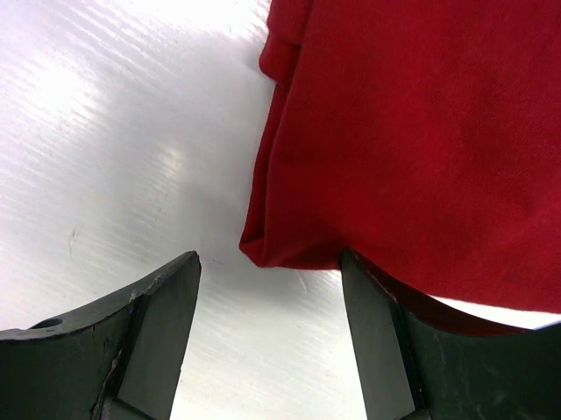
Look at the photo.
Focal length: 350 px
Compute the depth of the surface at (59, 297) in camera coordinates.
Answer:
161 mm.
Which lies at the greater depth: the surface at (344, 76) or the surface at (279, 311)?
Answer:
The surface at (279, 311).
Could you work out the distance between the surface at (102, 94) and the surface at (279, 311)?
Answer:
122 mm.
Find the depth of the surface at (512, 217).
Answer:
138 mm.
